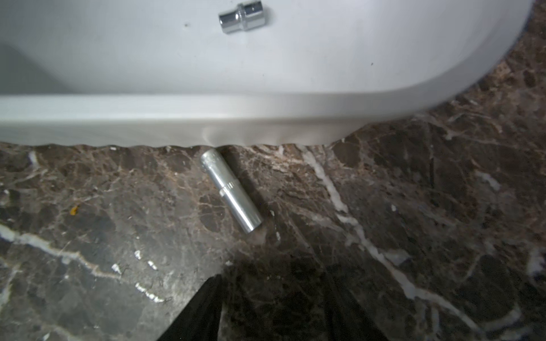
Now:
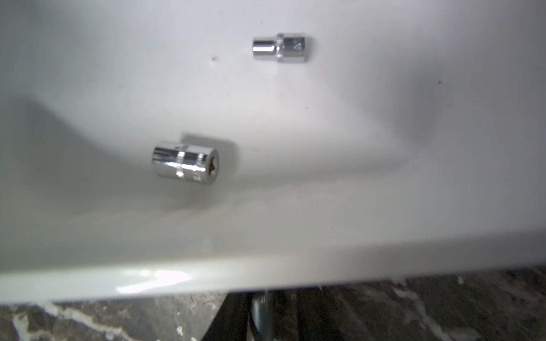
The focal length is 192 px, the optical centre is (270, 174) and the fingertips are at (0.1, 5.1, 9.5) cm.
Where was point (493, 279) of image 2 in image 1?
[420, 207]
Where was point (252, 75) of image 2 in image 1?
[218, 41]
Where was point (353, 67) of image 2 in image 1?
[302, 33]
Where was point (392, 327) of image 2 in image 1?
[335, 248]
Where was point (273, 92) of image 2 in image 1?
[236, 51]
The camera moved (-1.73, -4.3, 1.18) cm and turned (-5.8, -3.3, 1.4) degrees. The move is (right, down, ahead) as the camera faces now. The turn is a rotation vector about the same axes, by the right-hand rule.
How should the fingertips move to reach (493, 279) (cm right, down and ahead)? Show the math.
In image 1: (420, 207)
Lens distortion: small
With the camera's turn undone = (420, 207) rotated by (5.8, 3.3, -1.4) degrees = (437, 184)
Disparity in y = 184 - 279 = -95 px
Pixels from centre = 184 - 174 = 10 px
Depth = (focal length × move down - pixels from centre × move ahead) / disparity = (192 × (-4.3) - 10 × 1.18) / (-95) = (-825.6 - 11.8) / (-95) = -837.4 / (-95) = 8.8 cm
Right of the camera ≈ 10.3 cm
Down from the camera ≈ 4.5 cm
Offset = (right, down, depth) - fingertips = (10.3, 4.5, 8.8) - (0.1, 5.1, 9.5) = (10.2, -0.6, -0.7) cm
Between the fingers? no
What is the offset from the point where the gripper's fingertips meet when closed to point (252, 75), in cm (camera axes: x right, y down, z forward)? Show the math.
In image 1: (218, 41)
Lens distortion: small
With the camera's turn undone = (218, 41) rotated by (5.8, 3.3, -1.4) degrees = (222, 14)
Disparity in y = 14 - 75 = -61 px
Pixels from centre = 14 - 174 = -160 px
Depth = (focal length × move down - pixels from centre × move ahead) / disparity = (192 × (-4.3) - (-160) × 1.18) / (-61) = (-825.6 - (-188.8)) / (-61) = -636.8 / (-61) = 10.4 cm
Right of the camera ≈ -1.0 cm
Down from the camera ≈ -5.0 cm
Offset = (right, down, depth) - fingertips = (-1.0, -5.0, 10.4) - (0.1, 5.1, 9.5) = (-1.1, -10.1, 0.9) cm
Between the fingers? no
